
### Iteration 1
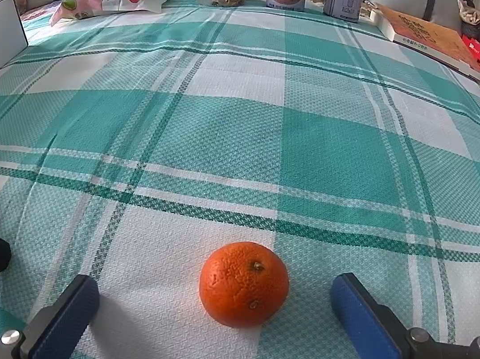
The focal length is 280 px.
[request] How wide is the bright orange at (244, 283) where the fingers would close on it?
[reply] 3.2 cm.

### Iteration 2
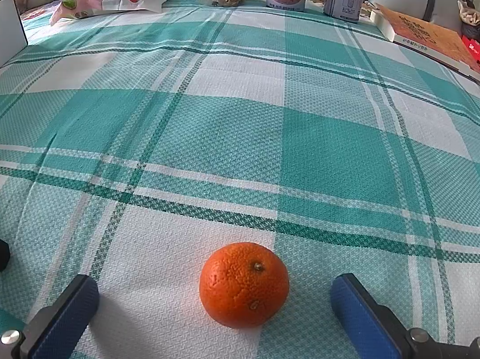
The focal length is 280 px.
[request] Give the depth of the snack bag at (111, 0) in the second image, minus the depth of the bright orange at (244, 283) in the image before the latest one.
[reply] 24.3 cm.
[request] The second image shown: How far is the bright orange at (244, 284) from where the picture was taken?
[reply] 8.6 cm.
